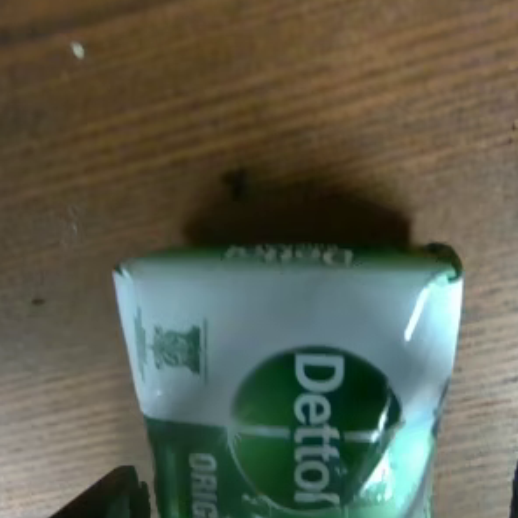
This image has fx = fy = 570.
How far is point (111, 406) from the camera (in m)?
0.12
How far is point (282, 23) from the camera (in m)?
0.10
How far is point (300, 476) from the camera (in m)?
0.09
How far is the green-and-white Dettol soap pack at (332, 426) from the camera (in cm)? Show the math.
Physical size: about 4.4 cm
Endpoints: (147, 426), (436, 426)
Size in pixels = 436 - 147 = 289 px
Depth = focal length * physical size / size in pixels = 570 * 4.4 / 289 = 8.7 cm
